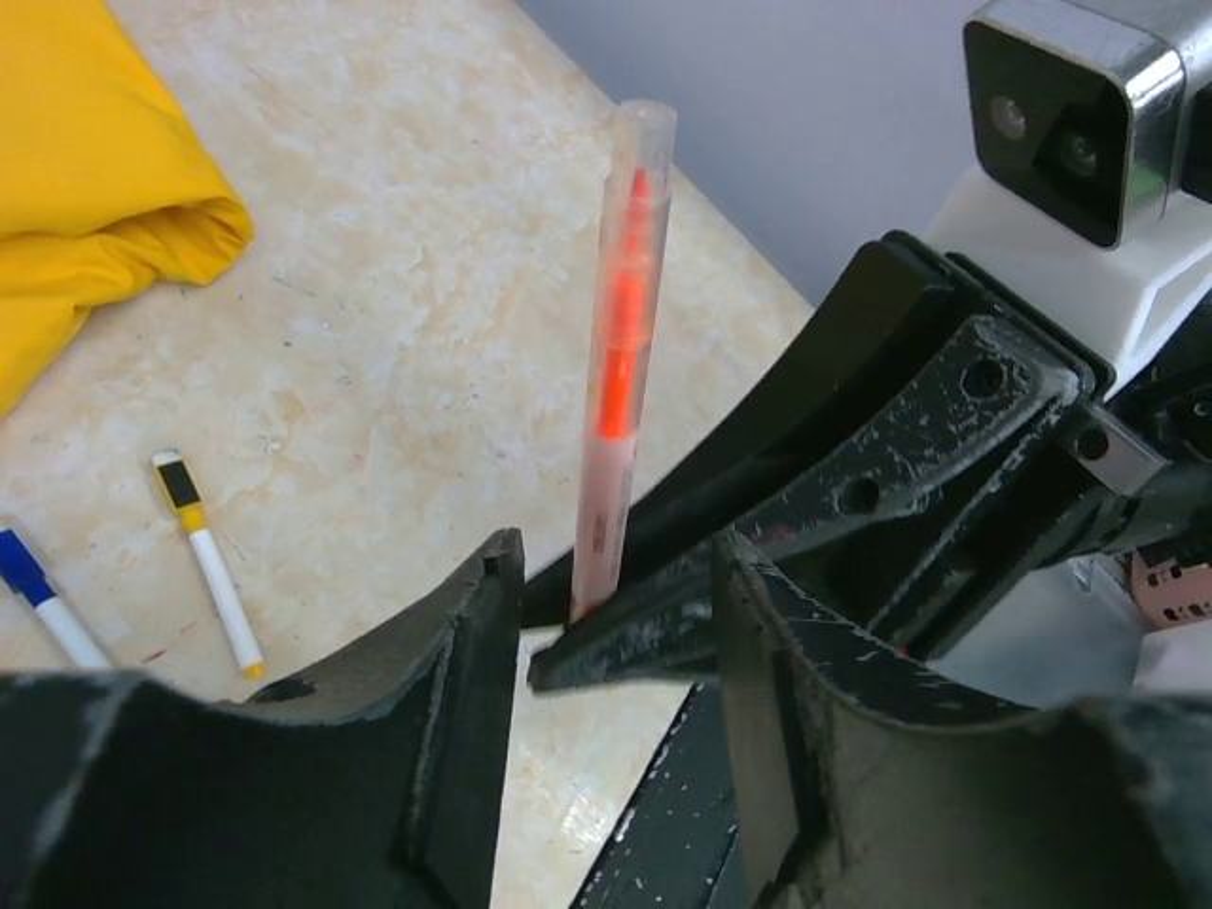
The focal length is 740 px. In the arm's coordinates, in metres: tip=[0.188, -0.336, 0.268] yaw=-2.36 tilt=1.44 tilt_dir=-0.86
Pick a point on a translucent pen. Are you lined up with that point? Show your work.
Translucent pen: pixel (629, 241)
Spot straight below the gripper: (610, 558)
Gap right in the picture: about -0.028 m, after correcting for the viewing angle (in raw pixels, the point is right of the landing spot)
Gap up in the picture: about 0.019 m
Picture right, in the arm's axes = (cos(yaw), sin(yaw)) = (cos(-2.36), sin(-2.36)) = (-0.710, -0.704)
Picture up, in the arm's axes = (-sin(yaw), cos(yaw)) = (0.704, -0.710)
Move = gap right * picture right + gap up * picture up = -0.028 * (-0.710, -0.704) + 0.019 * (0.704, -0.710) = (0.033, 0.006) m
Target = tip + move = (0.188, -0.336) + (0.033, 0.006) = (0.221, -0.330) m
Distance to move = sqrt(0.033^2 + 0.006^2) = 0.034 m
Lined up (within 0.02 m)? 0.034 >= 0.02, so no
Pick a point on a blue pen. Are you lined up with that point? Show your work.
Blue pen: pixel (23, 572)
Spot straight below the gripper: (610, 558)
Gap right in the picture: about -0.148 m
Gap up in the picture: about 0.050 m
Picture right, in the arm's axes = (cos(yaw), sin(yaw)) = (cos(-2.36), sin(-2.36)) = (-0.710, -0.704)
Picture up, in the arm's axes = (-sin(yaw), cos(yaw)) = (0.704, -0.710)
Move = gap right * picture right + gap up * picture up = -0.148 * (-0.710, -0.704) + 0.050 * (0.704, -0.710) = (0.140, 0.069) m
Target = tip + move = (0.188, -0.336) + (0.140, 0.069) = (0.328, -0.267) m
Distance to move = sqrt(0.140^2 + 0.069^2) = 0.156 m
Lined up (within 0.02 m)? 0.156 >= 0.02, so no
